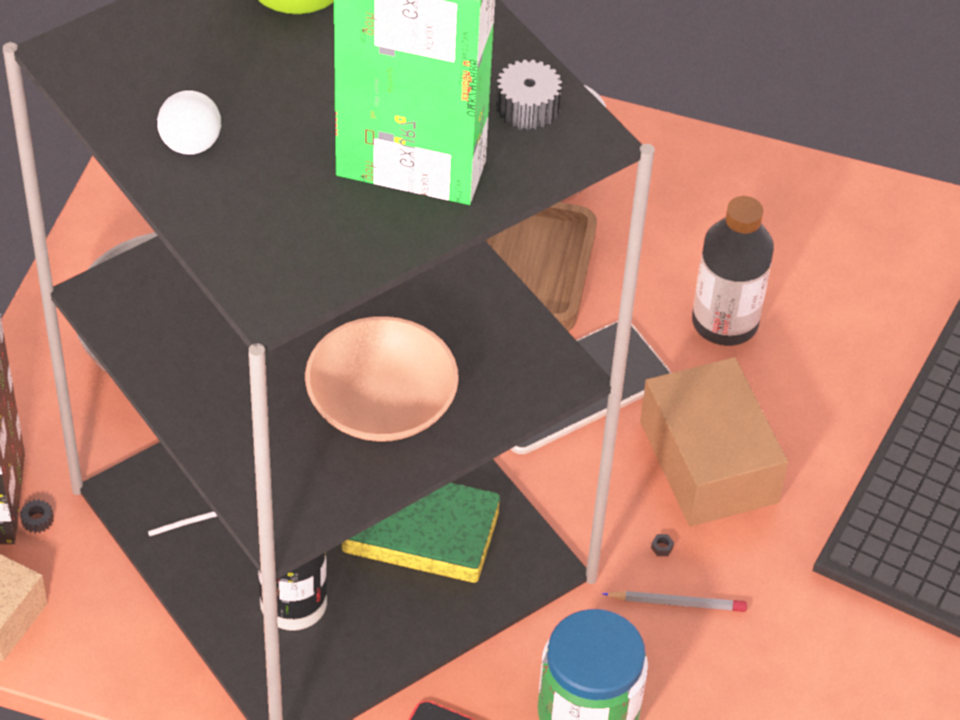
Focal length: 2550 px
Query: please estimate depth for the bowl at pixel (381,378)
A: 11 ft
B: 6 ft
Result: B
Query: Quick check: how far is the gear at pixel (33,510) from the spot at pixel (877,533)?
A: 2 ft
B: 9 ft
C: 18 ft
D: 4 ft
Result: A
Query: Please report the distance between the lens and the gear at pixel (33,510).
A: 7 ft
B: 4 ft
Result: A
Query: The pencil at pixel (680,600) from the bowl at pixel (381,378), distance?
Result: 1 ft
